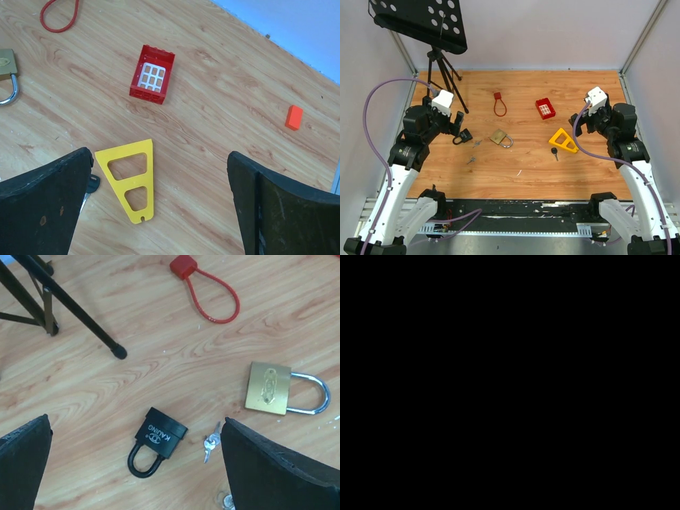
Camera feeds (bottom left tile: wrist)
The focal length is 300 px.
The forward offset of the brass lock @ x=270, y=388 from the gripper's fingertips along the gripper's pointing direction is 16.1 centimetres.
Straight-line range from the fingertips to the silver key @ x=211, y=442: 26.3 centimetres.
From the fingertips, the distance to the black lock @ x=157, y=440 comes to 23.5 centimetres.
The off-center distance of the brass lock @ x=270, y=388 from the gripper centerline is 17.2 centimetres right.
